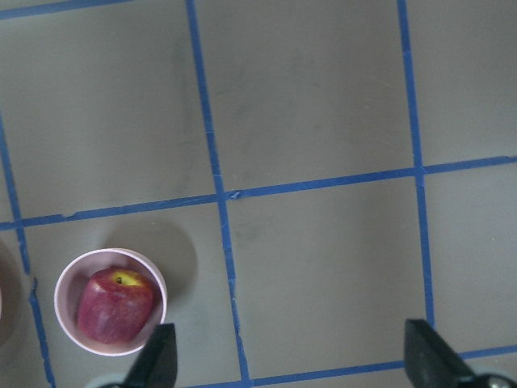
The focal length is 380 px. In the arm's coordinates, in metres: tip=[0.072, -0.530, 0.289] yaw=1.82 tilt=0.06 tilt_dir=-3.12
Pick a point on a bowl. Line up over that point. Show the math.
Bowl: pixel (74, 278)
Spot straight below the gripper: (269, 232)
Offset right in the picture: about -0.220 m
Offset up in the picture: about -0.042 m
Picture right, in the arm's axes = (cos(yaw), sin(yaw)) = (cos(1.82), sin(1.82)) = (-0.247, 0.969)
Picture up, in the arm's axes = (-sin(yaw), cos(yaw)) = (-0.969, -0.247)
Move = offset right * picture right + offset up * picture up = -0.220 * (-0.247, 0.969) + (-0.042) * (-0.969, -0.247) = (0.095, -0.203) m
New position = tip + move = (0.072, -0.530) + (0.095, -0.203) = (0.167, -0.733) m
Distance to move = sqrt(0.095^2 + (-0.203)^2) = 0.224 m
Lined up before the move (within 0.02 m)? 0.224 >= 0.02, so no
